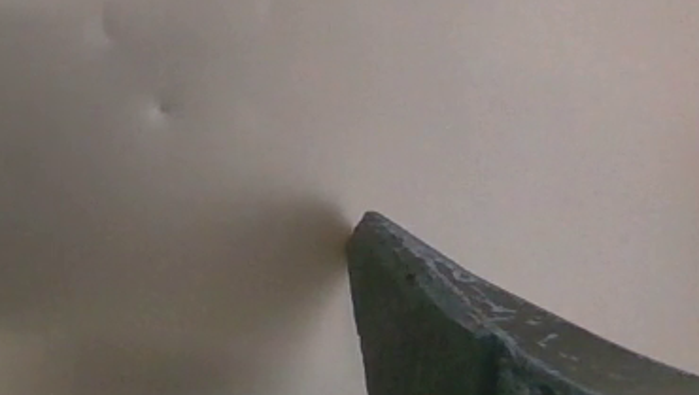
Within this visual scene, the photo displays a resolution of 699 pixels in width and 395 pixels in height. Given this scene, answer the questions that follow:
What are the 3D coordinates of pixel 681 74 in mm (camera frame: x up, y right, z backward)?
(26, 67, -183)

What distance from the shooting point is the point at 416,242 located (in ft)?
0.42

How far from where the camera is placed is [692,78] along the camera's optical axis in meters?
0.18

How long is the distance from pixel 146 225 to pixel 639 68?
105 millimetres

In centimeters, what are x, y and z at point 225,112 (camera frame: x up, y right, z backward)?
(1.5, -2.3, -14.7)

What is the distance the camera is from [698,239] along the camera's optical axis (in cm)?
18.7

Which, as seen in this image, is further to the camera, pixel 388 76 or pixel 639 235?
pixel 639 235

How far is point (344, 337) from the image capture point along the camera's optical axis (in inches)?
6.20

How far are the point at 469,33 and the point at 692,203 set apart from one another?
61mm

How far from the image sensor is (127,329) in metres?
0.14

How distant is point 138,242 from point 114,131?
0.02m

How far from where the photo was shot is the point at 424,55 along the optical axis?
161 mm

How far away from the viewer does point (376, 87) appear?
0.517ft

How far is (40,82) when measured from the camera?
13.4 cm

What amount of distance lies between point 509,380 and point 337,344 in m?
0.07

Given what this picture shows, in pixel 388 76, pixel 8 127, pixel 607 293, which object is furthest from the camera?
pixel 607 293

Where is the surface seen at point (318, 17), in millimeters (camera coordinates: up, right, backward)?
(34, -6, -153)

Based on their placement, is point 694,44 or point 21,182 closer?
point 21,182

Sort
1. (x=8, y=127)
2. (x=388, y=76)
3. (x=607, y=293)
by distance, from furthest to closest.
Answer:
(x=607, y=293)
(x=388, y=76)
(x=8, y=127)

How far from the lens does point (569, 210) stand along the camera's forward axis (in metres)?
0.17

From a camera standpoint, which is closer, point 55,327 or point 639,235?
point 55,327

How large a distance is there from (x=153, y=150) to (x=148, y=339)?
34mm
